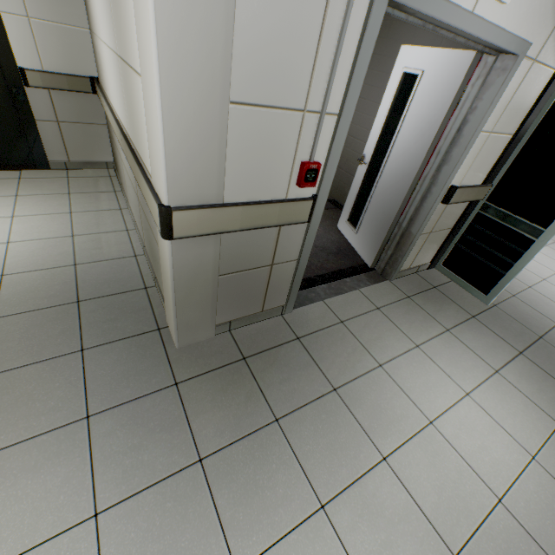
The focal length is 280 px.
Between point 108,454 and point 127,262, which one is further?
point 127,262

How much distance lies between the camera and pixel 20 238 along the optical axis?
2668mm

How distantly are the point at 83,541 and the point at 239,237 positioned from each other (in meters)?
1.64

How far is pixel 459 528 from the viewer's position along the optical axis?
5.02 feet

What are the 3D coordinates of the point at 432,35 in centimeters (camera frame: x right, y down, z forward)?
(171, -269, 307)

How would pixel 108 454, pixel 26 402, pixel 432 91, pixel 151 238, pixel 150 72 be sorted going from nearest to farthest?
pixel 150 72 < pixel 108 454 < pixel 26 402 < pixel 151 238 < pixel 432 91

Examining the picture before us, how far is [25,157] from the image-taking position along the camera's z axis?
373 centimetres

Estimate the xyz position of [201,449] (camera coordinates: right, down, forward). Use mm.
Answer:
(-436, 990, 1596)

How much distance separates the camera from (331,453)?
1703 mm

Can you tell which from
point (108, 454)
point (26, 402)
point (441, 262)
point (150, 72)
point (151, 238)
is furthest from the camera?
point (441, 262)

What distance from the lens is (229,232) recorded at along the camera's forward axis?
63.4 inches

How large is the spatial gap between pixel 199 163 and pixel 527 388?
3.11 metres

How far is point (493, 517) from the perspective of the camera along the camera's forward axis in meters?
1.60

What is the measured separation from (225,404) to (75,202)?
10.2 ft

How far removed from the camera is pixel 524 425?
2.10 meters

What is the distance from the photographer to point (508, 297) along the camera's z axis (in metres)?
3.45

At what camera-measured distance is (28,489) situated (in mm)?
1337

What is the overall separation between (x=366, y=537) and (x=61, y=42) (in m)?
5.29

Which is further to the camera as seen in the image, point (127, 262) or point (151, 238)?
point (127, 262)

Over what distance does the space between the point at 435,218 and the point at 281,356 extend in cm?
215

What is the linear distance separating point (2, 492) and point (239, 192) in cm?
186

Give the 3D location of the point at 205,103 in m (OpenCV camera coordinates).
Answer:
(-0.30, -0.73, 1.16)

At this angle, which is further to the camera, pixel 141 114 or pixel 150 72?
pixel 141 114
